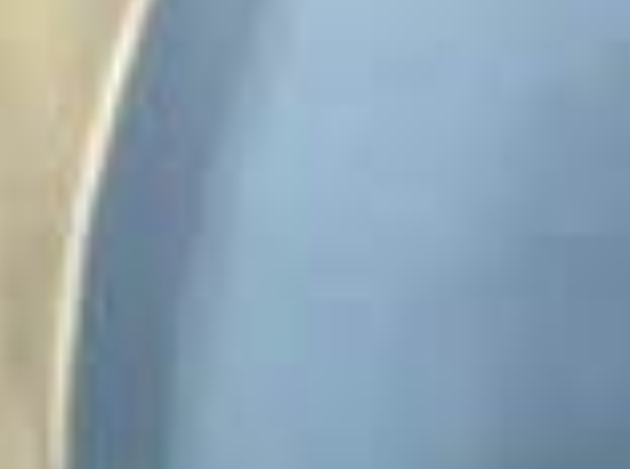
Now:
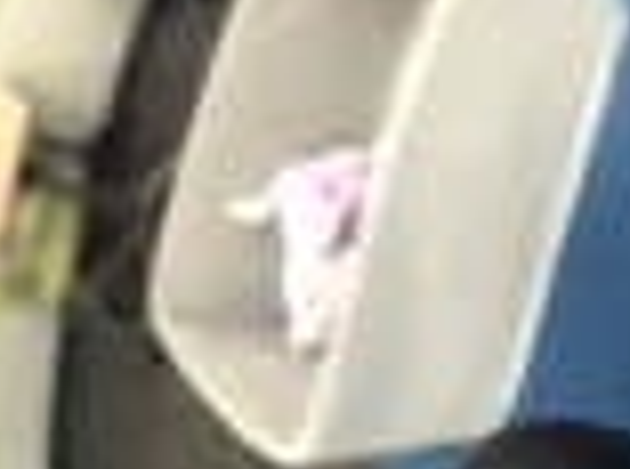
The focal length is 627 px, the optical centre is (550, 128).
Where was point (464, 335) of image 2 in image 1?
out of view
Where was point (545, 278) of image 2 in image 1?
[86, 303]
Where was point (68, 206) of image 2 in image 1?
hidden
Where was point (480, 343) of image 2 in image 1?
out of view
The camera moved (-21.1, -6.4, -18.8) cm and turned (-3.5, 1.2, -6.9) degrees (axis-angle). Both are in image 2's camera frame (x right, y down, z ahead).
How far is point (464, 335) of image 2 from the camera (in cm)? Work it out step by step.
In image 1: out of view, so can't triangulate
Depth by eye ≈ 36.1 cm
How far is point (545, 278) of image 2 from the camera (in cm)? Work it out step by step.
In image 1: (86, 303)
Lens distortion: too large to triangulate
Depth by eye ≈ 41.6 cm
